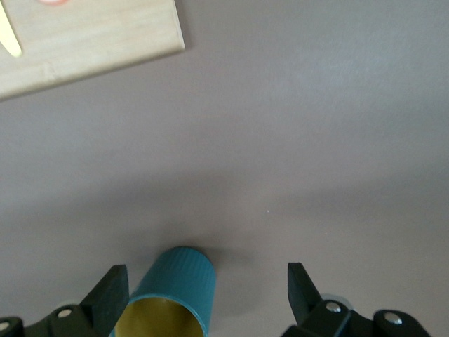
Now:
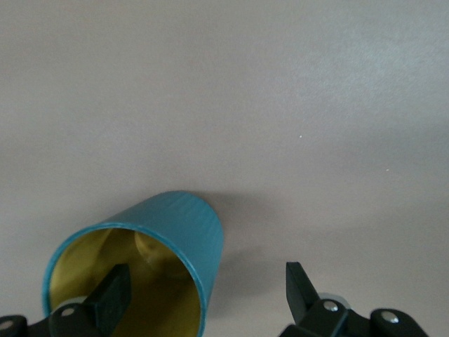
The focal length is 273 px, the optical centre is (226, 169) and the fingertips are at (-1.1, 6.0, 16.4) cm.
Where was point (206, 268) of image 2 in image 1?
[204, 306]
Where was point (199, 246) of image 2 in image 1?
[197, 292]
